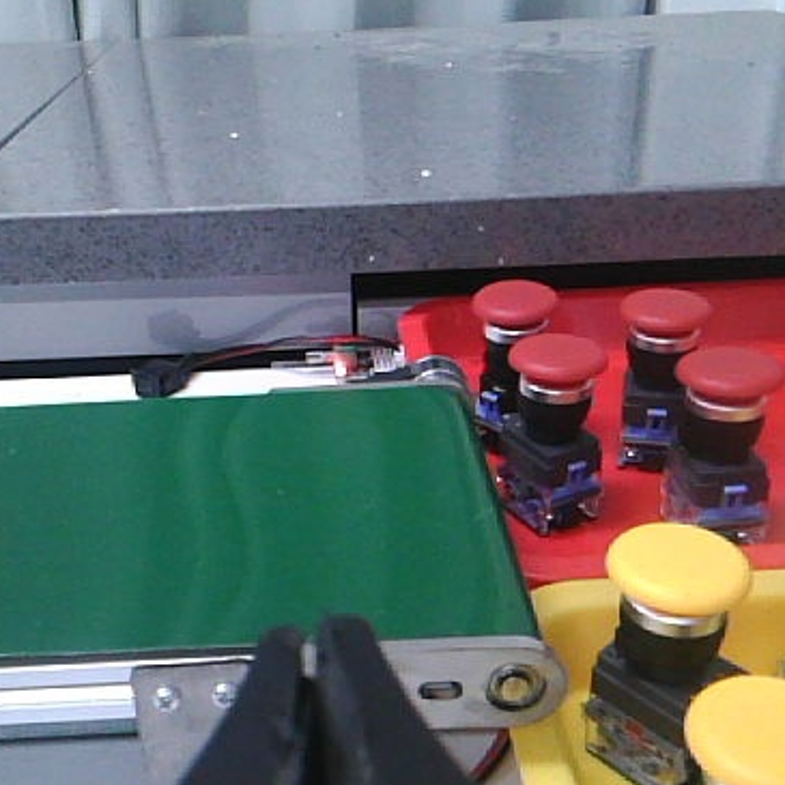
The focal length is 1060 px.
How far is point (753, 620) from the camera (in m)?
0.356
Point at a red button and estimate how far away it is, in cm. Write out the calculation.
Pixel: (510, 302)
Edges: (472, 305), (555, 305)
Size in the image = 555 - 472 = 83 px
Physical size ~ 3.6 cm
Depth = focal length * physical size / size in the image = 1060 * 3.6 / 83 = 46.0 cm
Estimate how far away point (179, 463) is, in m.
0.372
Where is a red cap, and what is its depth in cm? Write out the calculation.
Pixel: (553, 360)
Edges: (510, 361), (607, 361)
Size in the image = 607 - 510 = 97 px
Physical size ~ 3.7 cm
Depth = focal length * physical size / size in the image = 1060 * 3.7 / 97 = 40.4 cm
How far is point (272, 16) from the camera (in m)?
1.160
